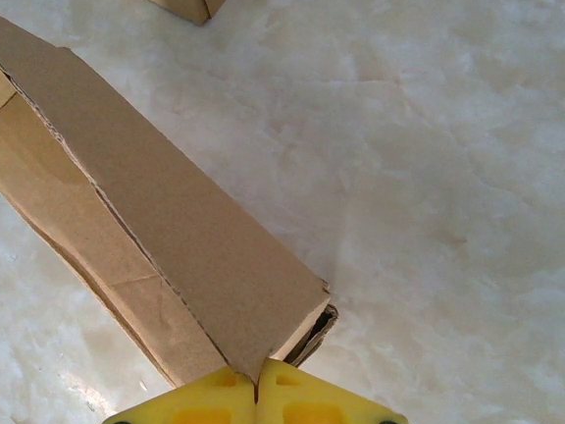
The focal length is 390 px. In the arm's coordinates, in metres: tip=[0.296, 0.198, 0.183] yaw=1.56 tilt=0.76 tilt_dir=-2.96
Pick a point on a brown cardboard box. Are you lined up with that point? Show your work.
Brown cardboard box: at (204, 290)
Spot straight below the gripper: (299, 362)
Offset right in the picture ~ -0.009 m
Offset up in the picture ~ 0.021 m
Picture right, in the arm's axes = (cos(yaw), sin(yaw)) = (cos(1.56), sin(1.56)) = (0.011, 1.000)
Picture up, in the arm's axes = (-sin(yaw), cos(yaw)) = (-1.000, 0.011)
Move = offset right * picture right + offset up * picture up = -0.009 * (0.011, 1.000) + 0.021 * (-1.000, 0.011) = (-0.021, -0.009) m
Target = tip + move = (0.296, 0.198) + (-0.021, -0.009) = (0.275, 0.189) m
Length of the move = sqrt((-0.021)**2 + (-0.009)**2) = 0.023 m
Lined up (within 0.02 m)? 0.023 >= 0.02, so no
